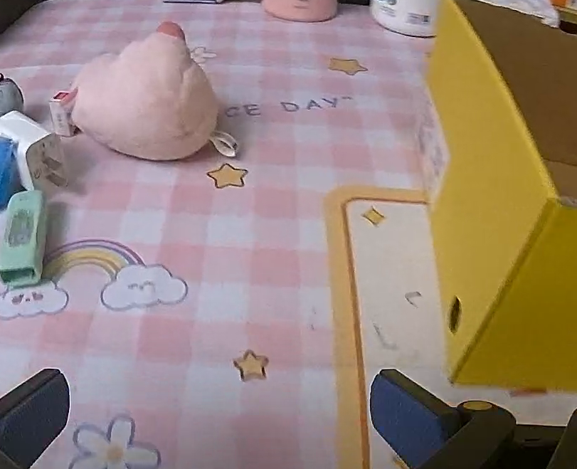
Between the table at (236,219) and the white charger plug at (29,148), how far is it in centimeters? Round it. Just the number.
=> 13
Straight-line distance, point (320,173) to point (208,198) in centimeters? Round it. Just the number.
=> 8
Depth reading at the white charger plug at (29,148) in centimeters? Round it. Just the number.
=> 29
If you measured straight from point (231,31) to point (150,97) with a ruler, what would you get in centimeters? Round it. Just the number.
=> 26
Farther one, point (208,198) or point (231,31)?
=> point (231,31)
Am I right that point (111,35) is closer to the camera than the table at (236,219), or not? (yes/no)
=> no
